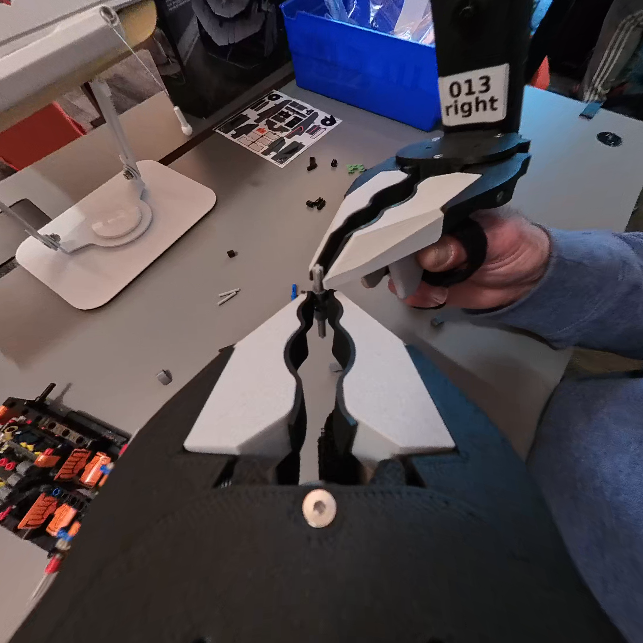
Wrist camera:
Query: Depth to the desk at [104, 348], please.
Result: Estimated at 0.292m.
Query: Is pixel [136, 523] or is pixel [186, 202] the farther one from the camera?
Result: Pixel [186, 202] sits farther back.
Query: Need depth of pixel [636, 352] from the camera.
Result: 0.247m.
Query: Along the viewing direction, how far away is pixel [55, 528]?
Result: It's roughly 0.206m from the lens.
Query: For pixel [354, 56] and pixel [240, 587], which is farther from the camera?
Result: Pixel [354, 56].
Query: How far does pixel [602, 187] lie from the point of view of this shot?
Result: It's roughly 0.374m from the lens.
